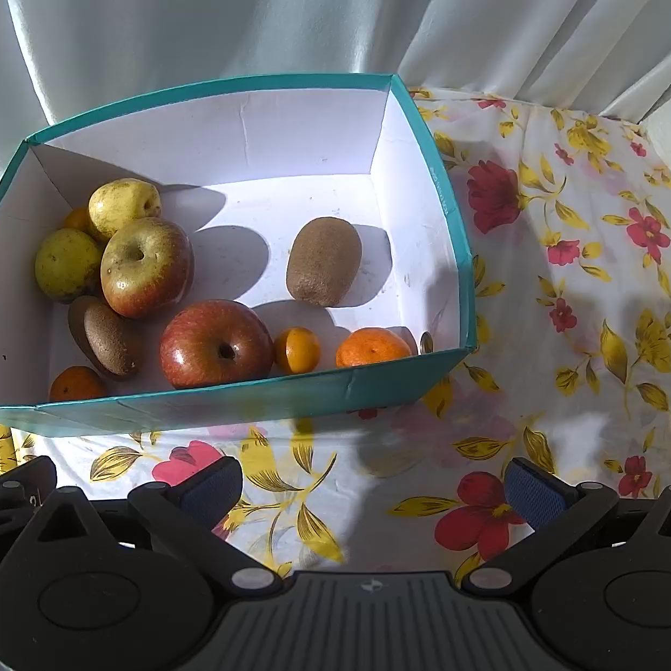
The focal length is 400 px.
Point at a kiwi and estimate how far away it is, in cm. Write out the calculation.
Position in the image: (326, 254)
Endpoints: (290, 251), (357, 269)
Apparent size = sqrt((357 - 290)**2 + (269 - 251)**2) = 69 px
Actual size ~ 4.7 cm
Distance = focal length * actual size / apparent size = 400 * 4.7 / 69 = 27.2 cm
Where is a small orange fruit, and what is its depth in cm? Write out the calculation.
Position in the image: (295, 347)
Endpoints: (274, 350), (320, 350)
Apparent size = 320 - 274 = 46 px
Actual size ~ 2.8 cm
Distance = focal length * actual size / apparent size = 400 * 2.8 / 46 = 24.3 cm
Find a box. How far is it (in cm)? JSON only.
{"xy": [245, 159], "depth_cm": 28.2}
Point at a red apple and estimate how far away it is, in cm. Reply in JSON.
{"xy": [214, 342], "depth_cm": 21.4}
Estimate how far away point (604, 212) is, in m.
0.355
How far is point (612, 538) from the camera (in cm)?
7.4
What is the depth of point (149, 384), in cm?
24.7
